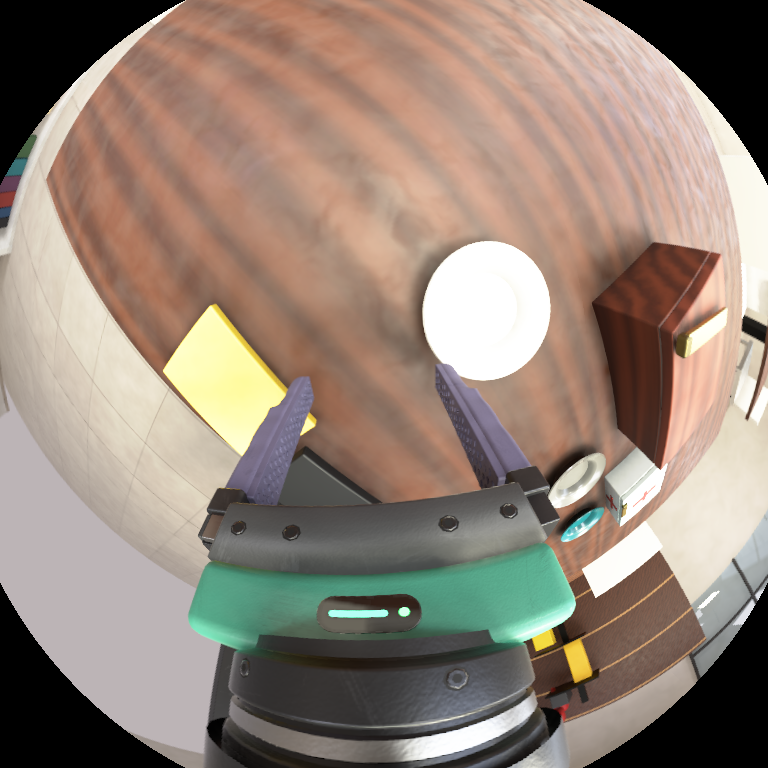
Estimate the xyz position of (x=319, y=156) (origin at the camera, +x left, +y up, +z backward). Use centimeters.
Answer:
(4.4, 15.6, -12.7)

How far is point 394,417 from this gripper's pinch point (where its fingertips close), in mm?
62

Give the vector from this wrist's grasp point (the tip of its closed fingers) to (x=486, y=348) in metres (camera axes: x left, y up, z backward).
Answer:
(-0.085, 0.026, -0.019)

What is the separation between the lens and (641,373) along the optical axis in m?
0.152

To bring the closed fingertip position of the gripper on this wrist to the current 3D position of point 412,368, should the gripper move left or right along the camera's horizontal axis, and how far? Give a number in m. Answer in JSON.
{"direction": "right", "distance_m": 0.029}

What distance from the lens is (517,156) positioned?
12.6 centimetres

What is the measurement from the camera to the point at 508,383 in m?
0.210

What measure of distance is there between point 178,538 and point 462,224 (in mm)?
3111

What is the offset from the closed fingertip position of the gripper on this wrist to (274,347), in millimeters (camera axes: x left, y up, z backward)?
(77, 27, -19)

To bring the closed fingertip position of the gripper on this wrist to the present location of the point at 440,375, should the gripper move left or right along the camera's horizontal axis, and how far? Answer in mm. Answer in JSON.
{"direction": "right", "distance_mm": 41}

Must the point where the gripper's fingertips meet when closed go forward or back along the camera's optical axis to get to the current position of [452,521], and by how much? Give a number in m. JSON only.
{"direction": "back", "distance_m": 0.116}

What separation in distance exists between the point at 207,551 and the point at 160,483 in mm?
1012

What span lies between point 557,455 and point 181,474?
1.914m

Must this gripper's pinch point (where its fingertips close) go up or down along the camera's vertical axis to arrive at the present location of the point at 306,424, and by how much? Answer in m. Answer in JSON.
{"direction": "down", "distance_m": 0.035}

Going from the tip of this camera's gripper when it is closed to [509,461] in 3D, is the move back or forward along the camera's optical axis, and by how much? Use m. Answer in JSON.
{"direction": "back", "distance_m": 0.088}

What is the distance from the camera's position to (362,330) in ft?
0.609

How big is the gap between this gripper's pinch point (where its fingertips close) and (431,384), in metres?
0.060

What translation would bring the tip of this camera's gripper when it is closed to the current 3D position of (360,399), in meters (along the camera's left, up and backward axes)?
(0.012, -0.014, -0.042)

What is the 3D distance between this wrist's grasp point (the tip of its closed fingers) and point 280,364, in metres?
0.080

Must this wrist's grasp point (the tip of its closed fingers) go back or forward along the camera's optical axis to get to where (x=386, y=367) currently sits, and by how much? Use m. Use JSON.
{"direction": "forward", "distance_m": 0.031}
